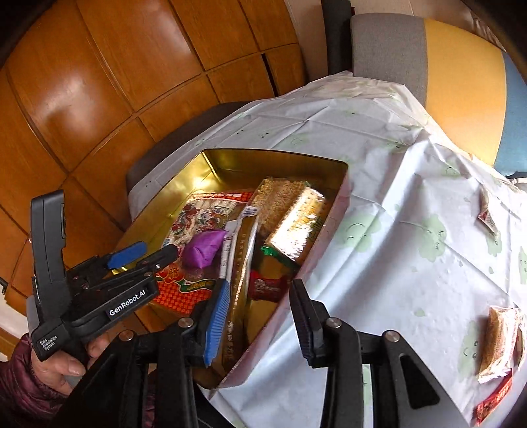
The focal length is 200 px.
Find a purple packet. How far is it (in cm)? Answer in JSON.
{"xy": [204, 246], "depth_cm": 22.9}
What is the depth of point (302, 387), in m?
0.14
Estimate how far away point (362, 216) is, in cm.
22.5
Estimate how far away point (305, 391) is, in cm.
13.7
